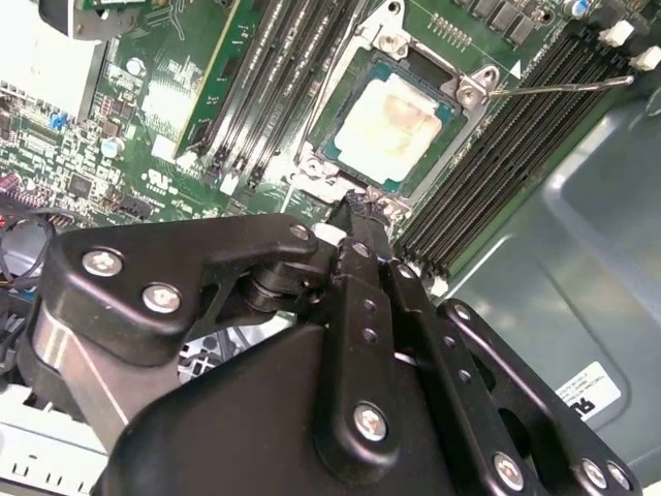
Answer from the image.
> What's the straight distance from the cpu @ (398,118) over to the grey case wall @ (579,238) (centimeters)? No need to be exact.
10 centimetres
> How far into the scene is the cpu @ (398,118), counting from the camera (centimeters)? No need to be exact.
20 centimetres
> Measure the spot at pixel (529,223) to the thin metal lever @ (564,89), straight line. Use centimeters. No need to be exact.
7 centimetres
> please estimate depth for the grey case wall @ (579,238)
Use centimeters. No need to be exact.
19 centimetres
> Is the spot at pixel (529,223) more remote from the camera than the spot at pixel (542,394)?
yes
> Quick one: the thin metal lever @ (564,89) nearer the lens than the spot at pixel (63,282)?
no
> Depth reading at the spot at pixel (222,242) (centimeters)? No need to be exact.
9 centimetres
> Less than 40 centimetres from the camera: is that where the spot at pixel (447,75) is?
yes
